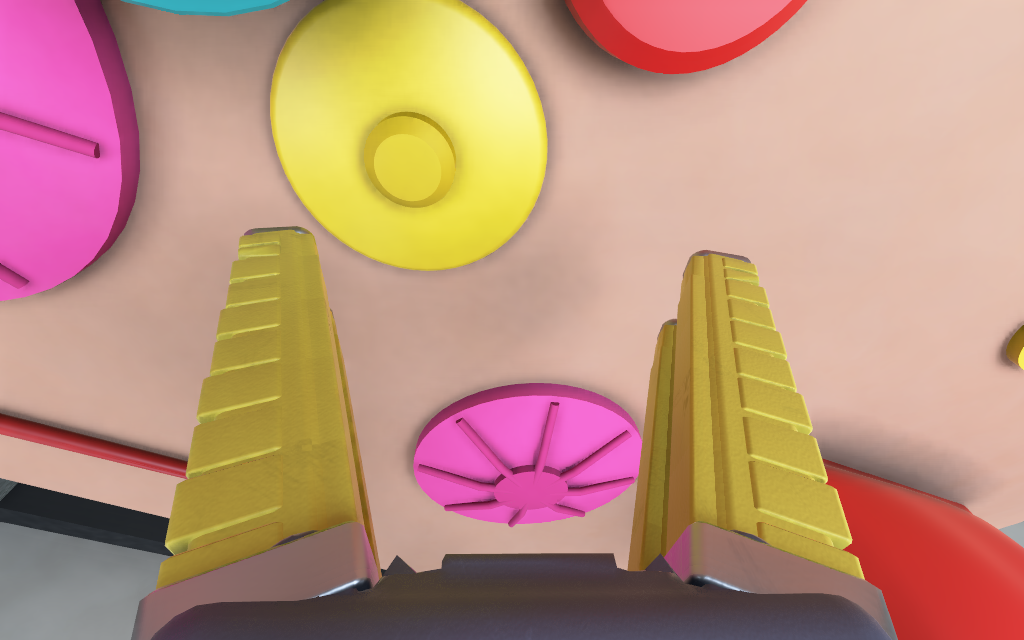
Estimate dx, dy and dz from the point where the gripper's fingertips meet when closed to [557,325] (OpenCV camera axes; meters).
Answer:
(0.030, 0.014, 0.092)

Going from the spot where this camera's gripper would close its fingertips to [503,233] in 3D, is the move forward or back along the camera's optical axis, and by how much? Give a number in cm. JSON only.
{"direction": "forward", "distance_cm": 4.5}

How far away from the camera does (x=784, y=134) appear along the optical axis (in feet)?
0.575

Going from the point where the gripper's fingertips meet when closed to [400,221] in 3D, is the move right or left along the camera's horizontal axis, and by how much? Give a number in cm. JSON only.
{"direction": "left", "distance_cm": 4.9}

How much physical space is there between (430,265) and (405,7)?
10.2 cm

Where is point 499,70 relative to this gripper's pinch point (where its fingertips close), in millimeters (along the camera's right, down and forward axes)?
(-2, -82, 3)

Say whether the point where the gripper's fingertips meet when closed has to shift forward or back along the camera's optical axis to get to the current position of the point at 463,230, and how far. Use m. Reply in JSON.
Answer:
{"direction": "forward", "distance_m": 0.043}

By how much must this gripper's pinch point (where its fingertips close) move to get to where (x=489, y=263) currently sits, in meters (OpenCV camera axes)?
(-0.009, -0.019, 0.064)

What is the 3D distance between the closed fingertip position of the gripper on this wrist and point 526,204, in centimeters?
5.6

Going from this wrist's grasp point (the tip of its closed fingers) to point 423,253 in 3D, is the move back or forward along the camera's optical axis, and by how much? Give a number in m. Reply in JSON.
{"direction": "forward", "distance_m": 0.050}

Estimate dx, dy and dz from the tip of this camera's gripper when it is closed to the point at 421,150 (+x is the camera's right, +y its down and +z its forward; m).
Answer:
(-0.032, -0.054, 0.007)

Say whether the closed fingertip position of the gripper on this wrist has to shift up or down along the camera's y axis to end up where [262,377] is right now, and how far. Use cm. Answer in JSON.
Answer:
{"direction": "down", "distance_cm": 2.1}

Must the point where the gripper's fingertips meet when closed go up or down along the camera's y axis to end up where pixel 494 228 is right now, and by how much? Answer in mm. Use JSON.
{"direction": "up", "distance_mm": 33}

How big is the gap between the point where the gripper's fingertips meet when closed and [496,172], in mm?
60

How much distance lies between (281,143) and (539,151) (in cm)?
10.5

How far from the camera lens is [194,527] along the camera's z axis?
5.5 cm

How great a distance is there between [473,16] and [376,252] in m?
0.105

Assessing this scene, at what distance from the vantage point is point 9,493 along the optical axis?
4.537 ft

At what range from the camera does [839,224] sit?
20.4cm

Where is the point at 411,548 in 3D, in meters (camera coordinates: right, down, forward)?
(-0.106, 0.240, 0.422)
